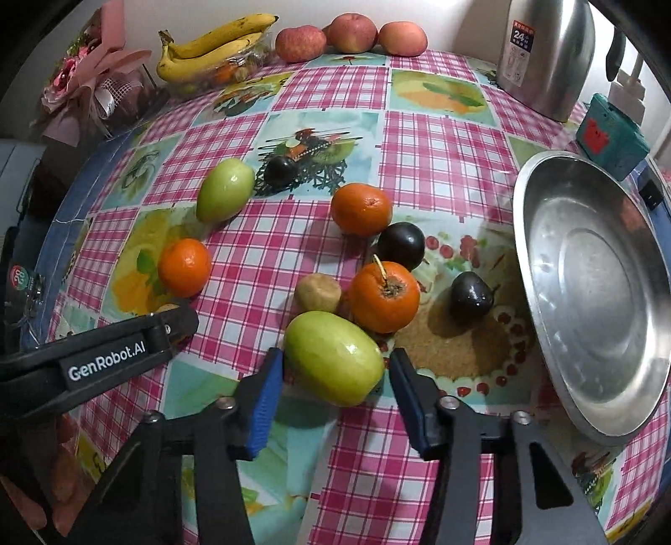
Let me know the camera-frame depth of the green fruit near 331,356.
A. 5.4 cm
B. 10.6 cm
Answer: B
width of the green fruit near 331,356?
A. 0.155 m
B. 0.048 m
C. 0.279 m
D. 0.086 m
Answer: B
